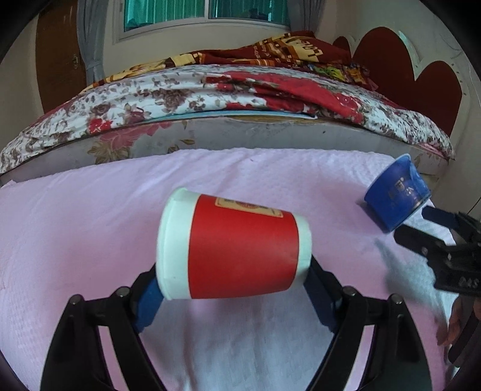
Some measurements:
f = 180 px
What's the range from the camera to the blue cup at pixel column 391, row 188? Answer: Around 12.9 centimetres.
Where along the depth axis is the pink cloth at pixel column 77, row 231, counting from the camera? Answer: The pink cloth at pixel column 77, row 231 sits about 14.5 centimetres away.
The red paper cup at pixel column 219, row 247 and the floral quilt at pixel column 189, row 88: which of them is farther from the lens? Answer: That's the floral quilt.
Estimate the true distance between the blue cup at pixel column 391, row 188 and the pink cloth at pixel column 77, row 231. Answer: My estimate is 32.6 centimetres.
